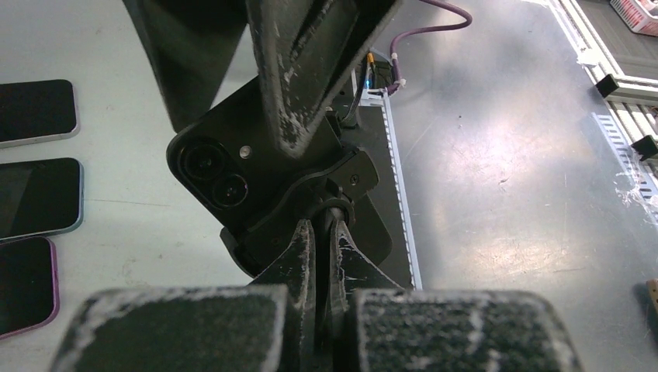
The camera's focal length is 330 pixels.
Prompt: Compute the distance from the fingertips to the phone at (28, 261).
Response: 10.1 inches

